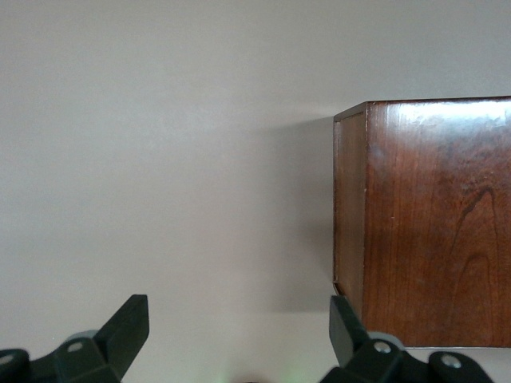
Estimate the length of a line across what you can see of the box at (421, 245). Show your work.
Real span ≈ 33.5 cm
Edge pixels: (421, 100), (421, 345)
Span in the image = 345 - 100 = 245 px
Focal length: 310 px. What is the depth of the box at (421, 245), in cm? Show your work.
Depth = focal length * real span / span in the image = 310 * 33.5 / 245 = 42.4 cm
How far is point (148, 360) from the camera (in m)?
0.691
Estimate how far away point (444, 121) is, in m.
0.385
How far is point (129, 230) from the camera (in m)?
0.647
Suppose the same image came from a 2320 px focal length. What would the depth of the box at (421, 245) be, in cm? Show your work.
Depth = focal length * real span / span in the image = 2320 * 33.5 / 245 = 317.2 cm
